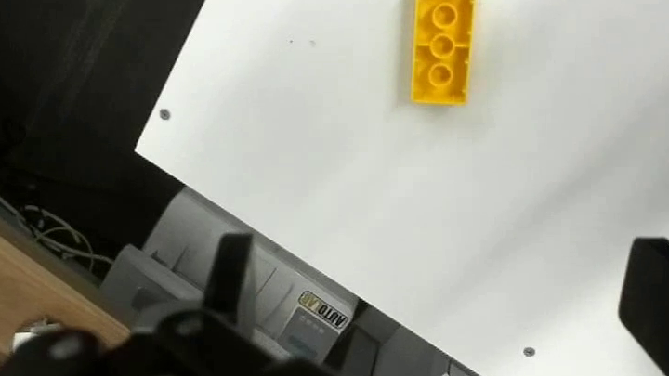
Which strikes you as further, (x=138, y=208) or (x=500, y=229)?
(x=138, y=208)

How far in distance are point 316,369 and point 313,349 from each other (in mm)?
1180

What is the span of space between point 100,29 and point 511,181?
3.592 feet

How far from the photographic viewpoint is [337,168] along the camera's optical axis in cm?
44.7

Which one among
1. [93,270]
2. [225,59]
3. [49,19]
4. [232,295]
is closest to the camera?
[232,295]

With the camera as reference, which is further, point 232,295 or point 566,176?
point 566,176

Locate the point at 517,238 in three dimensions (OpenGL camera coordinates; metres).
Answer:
(0.117, -0.032, -0.440)

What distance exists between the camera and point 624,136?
40.1 cm

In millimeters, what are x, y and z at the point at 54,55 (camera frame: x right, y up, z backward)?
(-561, 265, -1362)

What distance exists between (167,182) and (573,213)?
1128mm

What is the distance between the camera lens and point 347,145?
0.439m

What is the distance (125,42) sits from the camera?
1.318 m

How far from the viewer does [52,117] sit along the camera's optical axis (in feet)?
4.671

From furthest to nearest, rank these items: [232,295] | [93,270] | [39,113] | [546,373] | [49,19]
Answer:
1. [93,270]
2. [39,113]
3. [49,19]
4. [546,373]
5. [232,295]

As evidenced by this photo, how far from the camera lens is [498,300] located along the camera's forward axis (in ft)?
1.509

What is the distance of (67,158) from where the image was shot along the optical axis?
145.9 centimetres

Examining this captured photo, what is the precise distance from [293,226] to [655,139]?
231mm

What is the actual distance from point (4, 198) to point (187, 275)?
564mm

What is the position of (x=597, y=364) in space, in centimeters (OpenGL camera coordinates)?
(17.8, -12.0, -46.4)

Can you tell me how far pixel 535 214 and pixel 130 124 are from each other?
1.117m

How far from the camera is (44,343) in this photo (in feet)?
0.337

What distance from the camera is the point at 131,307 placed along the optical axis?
3.948 ft

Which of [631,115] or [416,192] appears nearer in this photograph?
[631,115]
